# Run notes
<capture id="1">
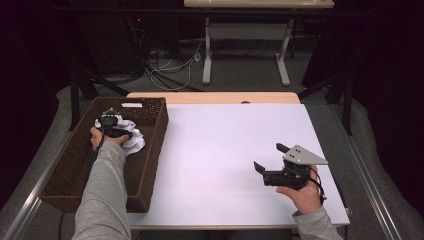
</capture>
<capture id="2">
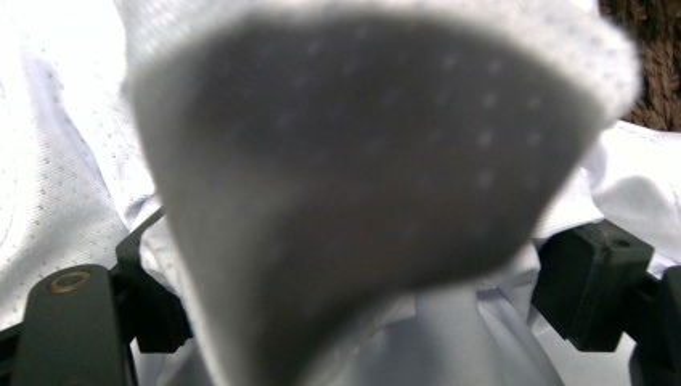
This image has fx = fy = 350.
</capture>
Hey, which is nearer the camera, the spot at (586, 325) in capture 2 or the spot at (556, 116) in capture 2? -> spot at (586, 325) in capture 2
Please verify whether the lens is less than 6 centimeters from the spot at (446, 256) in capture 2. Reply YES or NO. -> NO
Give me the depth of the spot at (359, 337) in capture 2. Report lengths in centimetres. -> 7.4
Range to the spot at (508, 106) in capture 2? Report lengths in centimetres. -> 9.0
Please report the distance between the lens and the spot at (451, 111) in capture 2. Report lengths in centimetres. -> 8.6
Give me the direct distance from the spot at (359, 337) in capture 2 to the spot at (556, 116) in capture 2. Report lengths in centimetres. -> 7.6
